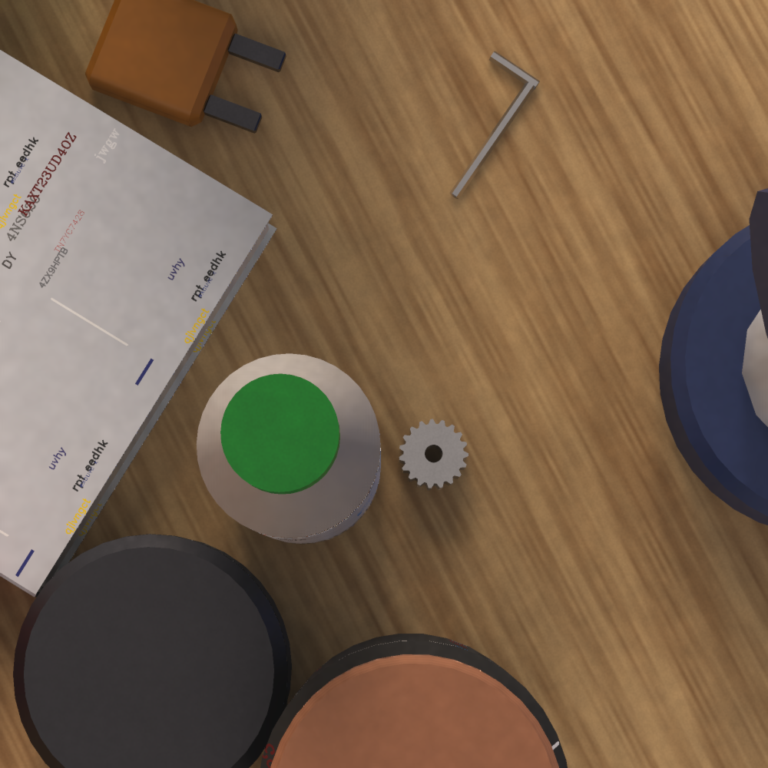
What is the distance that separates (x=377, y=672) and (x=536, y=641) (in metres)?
0.119

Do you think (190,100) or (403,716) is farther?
(190,100)

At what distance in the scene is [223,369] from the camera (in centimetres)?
66.6

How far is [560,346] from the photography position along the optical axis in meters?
0.667

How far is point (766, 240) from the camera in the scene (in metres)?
0.490

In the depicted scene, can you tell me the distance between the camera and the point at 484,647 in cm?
65.7

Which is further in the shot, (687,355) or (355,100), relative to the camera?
(355,100)

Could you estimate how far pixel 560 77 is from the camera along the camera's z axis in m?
0.676

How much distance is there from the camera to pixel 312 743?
548mm

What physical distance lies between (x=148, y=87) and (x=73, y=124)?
30mm

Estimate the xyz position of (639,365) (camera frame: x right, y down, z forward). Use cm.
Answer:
(8.4, -0.6, 66.6)

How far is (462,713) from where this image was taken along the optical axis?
0.549 m

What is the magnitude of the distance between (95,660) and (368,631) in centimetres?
9.1

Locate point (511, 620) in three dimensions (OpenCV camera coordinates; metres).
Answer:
(0.041, 0.077, 0.658)

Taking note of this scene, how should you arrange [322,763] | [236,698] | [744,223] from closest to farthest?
[322,763], [236,698], [744,223]

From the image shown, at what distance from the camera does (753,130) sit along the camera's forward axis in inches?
26.54

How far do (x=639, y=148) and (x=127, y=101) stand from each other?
0.170 meters
